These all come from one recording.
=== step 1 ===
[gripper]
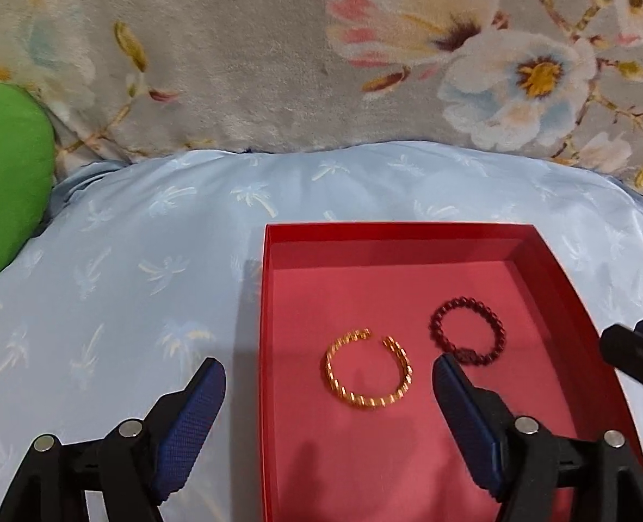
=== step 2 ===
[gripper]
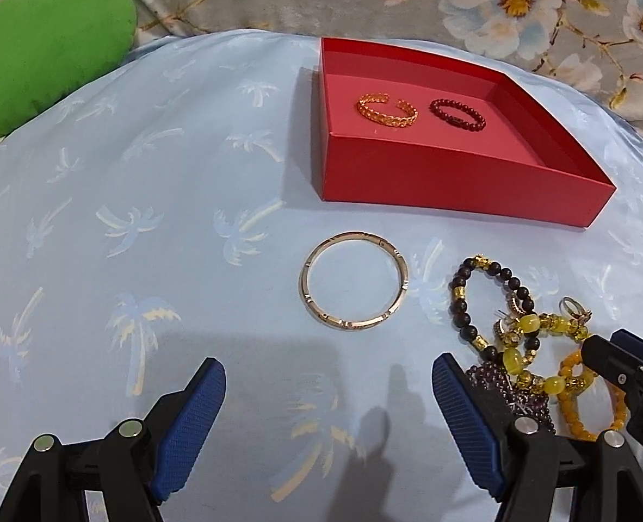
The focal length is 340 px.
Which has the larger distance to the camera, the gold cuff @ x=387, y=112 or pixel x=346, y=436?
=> The gold cuff @ x=387, y=112 is the farther one.
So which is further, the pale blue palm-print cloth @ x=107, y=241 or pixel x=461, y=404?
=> The pale blue palm-print cloth @ x=107, y=241 is the farther one.
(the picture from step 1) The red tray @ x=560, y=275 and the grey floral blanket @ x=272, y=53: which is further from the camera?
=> That would be the grey floral blanket.
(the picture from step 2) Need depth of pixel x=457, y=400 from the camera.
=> Looks like 0.090m.
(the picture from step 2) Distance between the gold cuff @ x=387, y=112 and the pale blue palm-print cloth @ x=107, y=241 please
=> Somewhere around 0.269m.
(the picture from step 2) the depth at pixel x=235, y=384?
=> It's 0.137m away.
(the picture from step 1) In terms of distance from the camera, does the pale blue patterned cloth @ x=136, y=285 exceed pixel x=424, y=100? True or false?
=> False
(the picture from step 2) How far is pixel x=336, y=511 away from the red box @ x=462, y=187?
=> 0.193m
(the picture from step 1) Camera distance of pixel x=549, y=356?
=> 0.222m.
